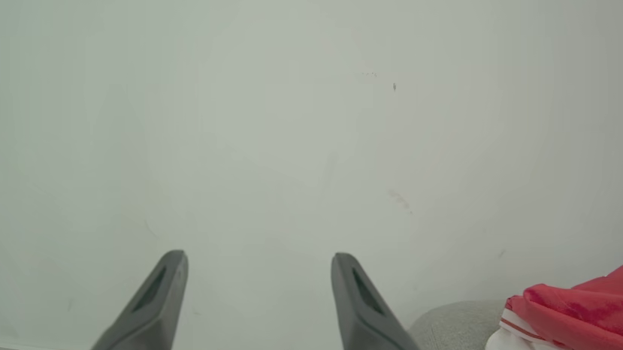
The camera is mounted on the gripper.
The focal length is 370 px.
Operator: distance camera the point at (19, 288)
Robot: 661 millimetres
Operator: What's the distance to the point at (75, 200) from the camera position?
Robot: 614 millimetres
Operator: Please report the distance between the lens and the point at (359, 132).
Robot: 567 millimetres
